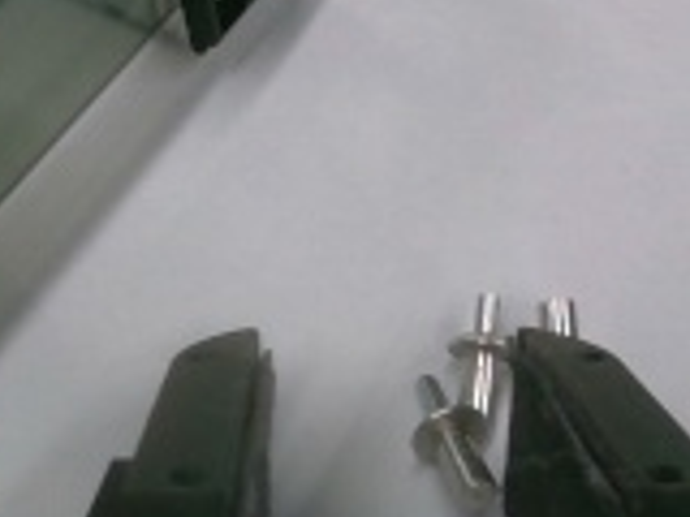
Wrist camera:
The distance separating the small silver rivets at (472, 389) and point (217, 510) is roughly 5.3cm.
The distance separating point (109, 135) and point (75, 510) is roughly 5.7cm.
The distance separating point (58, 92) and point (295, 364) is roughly 4.9cm.
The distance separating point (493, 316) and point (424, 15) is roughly 5.8cm.
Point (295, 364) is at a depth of 12.0cm.
